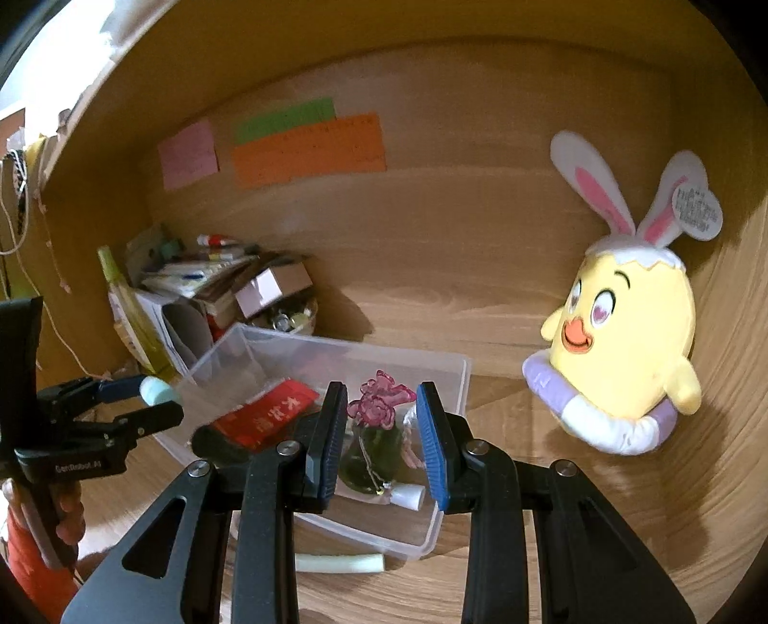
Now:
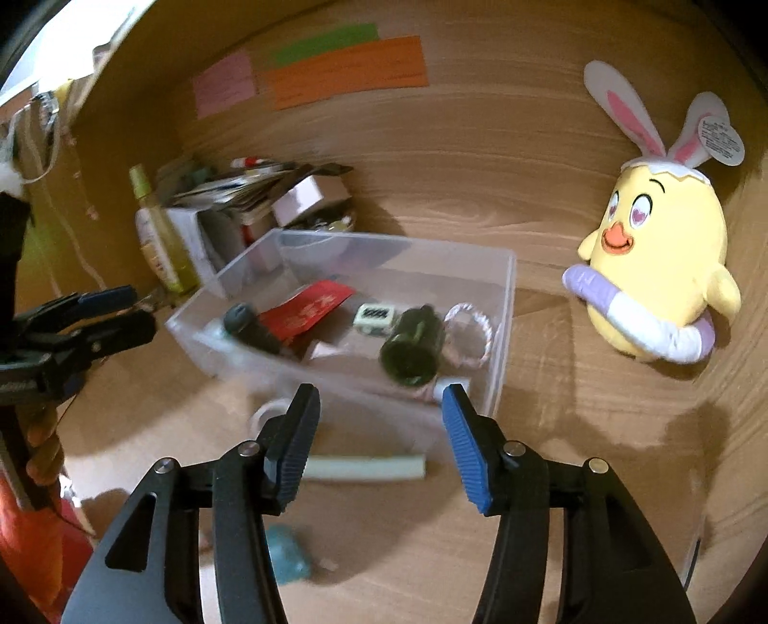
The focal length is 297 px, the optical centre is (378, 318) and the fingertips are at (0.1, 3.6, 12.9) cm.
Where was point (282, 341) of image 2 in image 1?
[251, 445]
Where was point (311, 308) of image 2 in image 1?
[278, 411]
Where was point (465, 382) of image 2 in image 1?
[419, 492]
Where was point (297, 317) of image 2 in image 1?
[264, 419]
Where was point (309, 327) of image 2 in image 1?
[276, 431]
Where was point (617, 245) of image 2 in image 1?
[576, 342]
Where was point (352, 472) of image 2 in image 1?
[319, 565]
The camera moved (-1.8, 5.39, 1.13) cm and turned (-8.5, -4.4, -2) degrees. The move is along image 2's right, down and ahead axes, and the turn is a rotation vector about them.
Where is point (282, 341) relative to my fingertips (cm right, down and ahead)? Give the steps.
In image 1: (251, 445)
Lens distortion: too large to triangulate
Depth ≈ 24.2 cm
Right of the camera ≈ -8.1 cm
Down from the camera ≈ 1.9 cm
From the fingertips = (right, down, depth) - fingertips = (-8.1, 1.9, 24.2) - (0.1, 3.6, 12.9) = (-8.2, -1.7, 11.3) cm
Between the fingers? no
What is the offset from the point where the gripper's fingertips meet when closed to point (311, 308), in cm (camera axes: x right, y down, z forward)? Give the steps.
In image 1: (278, 411)
Lens distortion: too large to triangulate
Depth ≈ 28.3 cm
Right of the camera = (x - centre x) × depth / focal length = (311 - 378) × 28.3 / 297 = -6.4 cm
Down from the camera = (y - centre y) × depth / focal length = (308 - 318) × 28.3 / 297 = -1.0 cm
From the fingertips = (right, down, depth) - fingertips = (-6.4, -1.0, 28.3) - (0.1, 3.6, 12.9) = (-6.5, -4.6, 15.4) cm
Between the fingers? no
